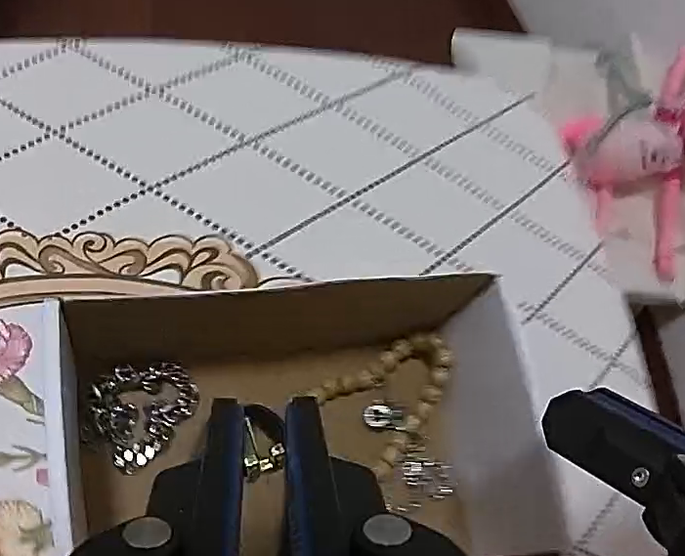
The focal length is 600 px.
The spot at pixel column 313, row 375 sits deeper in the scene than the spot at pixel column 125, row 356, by 4.0 centimeters.
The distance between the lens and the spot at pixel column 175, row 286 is 27.3 centimeters.
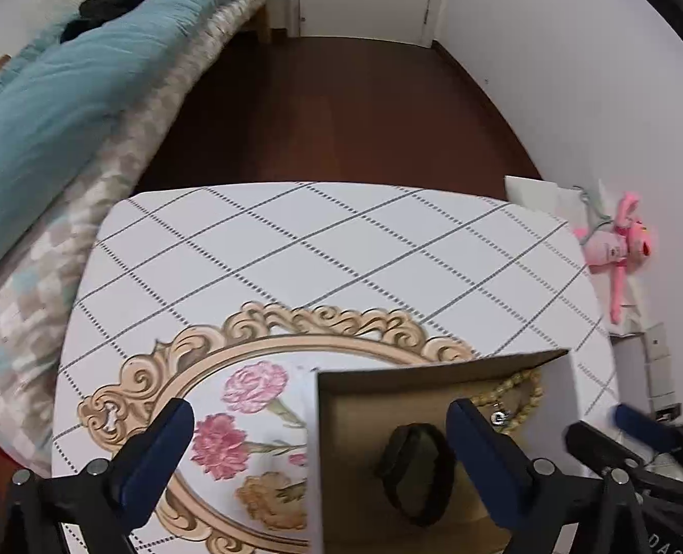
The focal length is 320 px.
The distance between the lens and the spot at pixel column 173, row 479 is 16.8 centimeters.
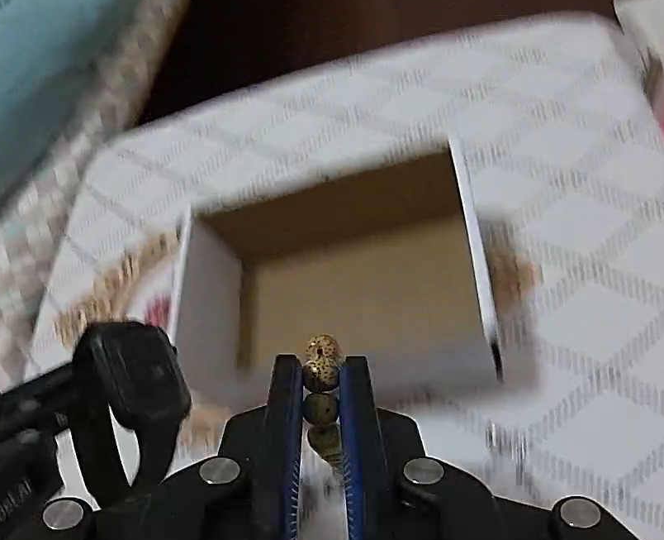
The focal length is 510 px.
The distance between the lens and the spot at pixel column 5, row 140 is 50.5 centimeters.
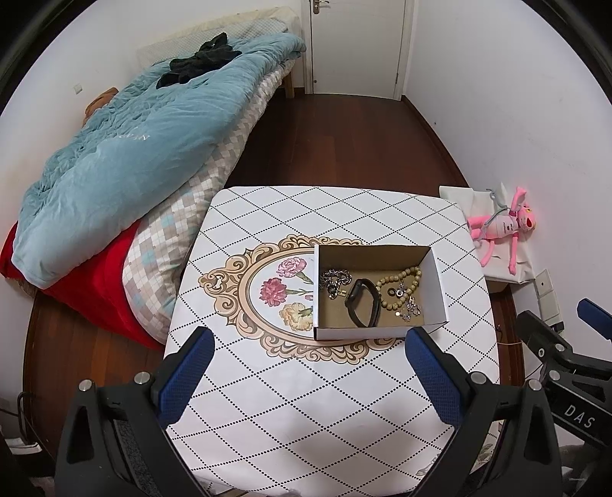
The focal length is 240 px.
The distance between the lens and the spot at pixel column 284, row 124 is 149.0 centimeters.
